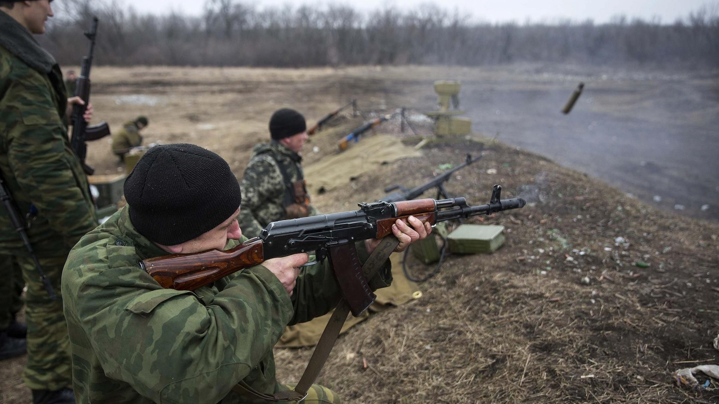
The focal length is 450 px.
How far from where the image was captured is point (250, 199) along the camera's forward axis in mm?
4283

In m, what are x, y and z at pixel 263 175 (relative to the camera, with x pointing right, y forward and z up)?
(-0.94, 4.35, 0.26)

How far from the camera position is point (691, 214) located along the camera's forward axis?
27.8 feet

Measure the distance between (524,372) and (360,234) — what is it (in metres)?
1.60

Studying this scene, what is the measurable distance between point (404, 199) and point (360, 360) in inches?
63.7

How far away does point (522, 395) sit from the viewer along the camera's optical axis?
2.81 m

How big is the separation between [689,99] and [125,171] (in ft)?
67.2

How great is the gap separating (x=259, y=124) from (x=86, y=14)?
22.7 m

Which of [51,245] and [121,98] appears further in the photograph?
[121,98]

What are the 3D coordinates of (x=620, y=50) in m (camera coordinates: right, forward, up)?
(17.73, 31.18, 10.29)

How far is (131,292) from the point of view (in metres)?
1.51

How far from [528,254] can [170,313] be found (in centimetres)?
401

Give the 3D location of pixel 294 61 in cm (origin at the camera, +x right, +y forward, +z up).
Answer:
(-419, 2887, 903)

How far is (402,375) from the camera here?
337 cm

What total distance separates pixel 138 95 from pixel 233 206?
20.8 meters

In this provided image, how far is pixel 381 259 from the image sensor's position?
92.2 inches

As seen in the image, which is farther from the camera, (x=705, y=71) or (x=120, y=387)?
(x=705, y=71)

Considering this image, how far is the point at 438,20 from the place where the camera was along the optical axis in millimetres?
38539

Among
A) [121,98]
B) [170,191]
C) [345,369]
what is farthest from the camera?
[121,98]

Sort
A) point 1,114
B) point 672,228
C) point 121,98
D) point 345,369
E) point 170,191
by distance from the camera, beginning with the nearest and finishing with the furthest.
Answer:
point 170,191
point 1,114
point 345,369
point 672,228
point 121,98

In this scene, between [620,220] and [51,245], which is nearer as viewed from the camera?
[51,245]

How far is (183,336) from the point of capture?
1.44 metres

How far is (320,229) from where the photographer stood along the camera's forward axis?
2158mm
